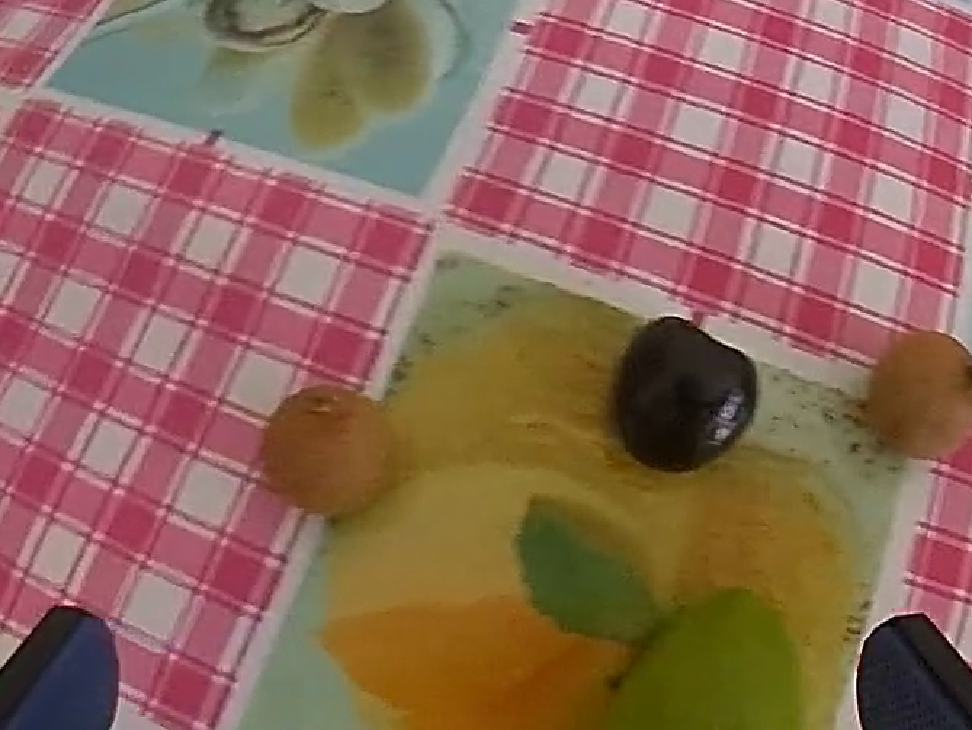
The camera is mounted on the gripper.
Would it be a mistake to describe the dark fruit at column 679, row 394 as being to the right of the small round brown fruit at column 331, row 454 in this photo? no
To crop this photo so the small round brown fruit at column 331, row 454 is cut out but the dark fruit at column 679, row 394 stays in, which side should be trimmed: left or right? left
